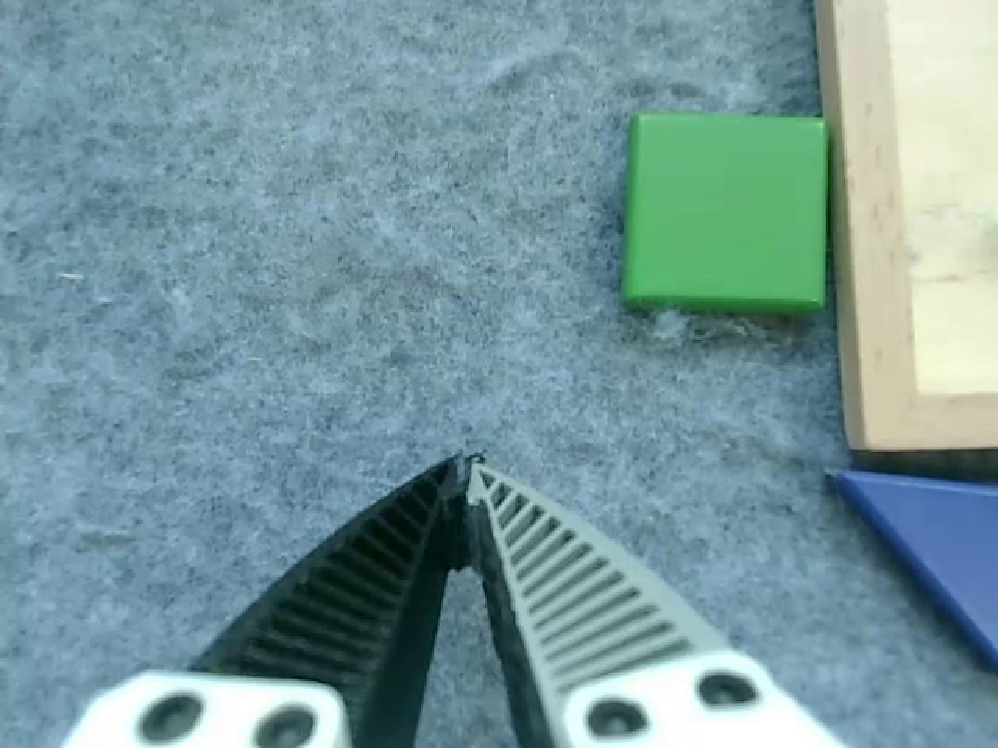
The real-world width of the green square is close to 3.4 centimeters.
The green square sits 12.3 centimeters from the camera.
The estimated depth of the blue triangle from the camera is 11.7 centimeters.
